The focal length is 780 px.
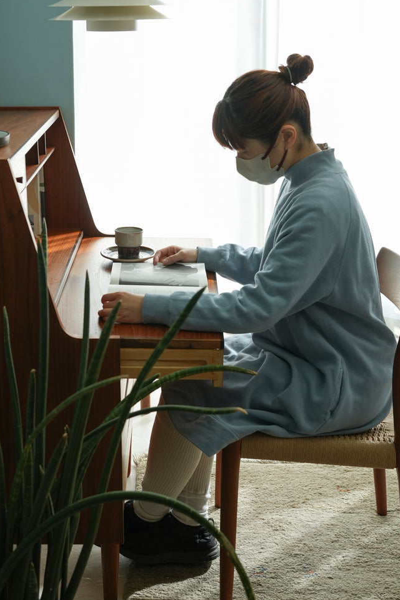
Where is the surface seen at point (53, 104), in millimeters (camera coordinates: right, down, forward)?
(-457, -611, 2391)

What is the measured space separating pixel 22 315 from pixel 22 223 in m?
0.20

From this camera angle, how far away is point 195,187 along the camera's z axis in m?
3.24

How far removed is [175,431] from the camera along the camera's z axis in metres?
1.79

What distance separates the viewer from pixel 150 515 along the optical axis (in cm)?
193

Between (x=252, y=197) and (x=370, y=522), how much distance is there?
4.91 ft

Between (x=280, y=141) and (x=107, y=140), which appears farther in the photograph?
(x=107, y=140)

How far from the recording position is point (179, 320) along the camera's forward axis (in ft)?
3.26

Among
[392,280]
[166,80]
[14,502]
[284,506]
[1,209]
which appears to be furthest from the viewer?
[166,80]

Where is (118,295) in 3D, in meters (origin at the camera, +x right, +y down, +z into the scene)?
(-0.18, -0.01, 1.68)

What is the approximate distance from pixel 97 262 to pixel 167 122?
1256 mm

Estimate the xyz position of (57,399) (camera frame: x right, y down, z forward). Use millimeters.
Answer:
(-302, 210, 1672)

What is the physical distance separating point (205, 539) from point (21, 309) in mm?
770

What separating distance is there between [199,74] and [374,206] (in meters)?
0.93

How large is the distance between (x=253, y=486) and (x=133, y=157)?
58.2 inches

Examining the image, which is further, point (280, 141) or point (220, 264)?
point (220, 264)

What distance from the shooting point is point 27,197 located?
2033mm

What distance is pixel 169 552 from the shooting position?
194cm

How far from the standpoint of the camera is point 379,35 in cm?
314

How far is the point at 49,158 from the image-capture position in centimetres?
230

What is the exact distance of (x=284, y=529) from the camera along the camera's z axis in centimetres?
212

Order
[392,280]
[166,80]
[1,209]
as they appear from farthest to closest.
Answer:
[166,80] > [392,280] > [1,209]

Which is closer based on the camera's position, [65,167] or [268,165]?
[268,165]
